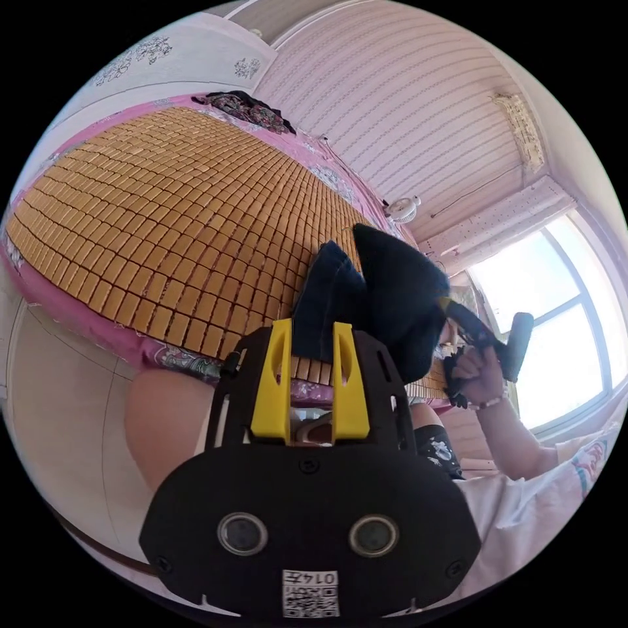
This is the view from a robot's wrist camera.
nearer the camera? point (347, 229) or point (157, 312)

It looks like point (157, 312) is nearer.

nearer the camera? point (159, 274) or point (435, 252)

It looks like point (159, 274) is nearer.

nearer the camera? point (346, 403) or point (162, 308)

It looks like point (346, 403) is nearer.

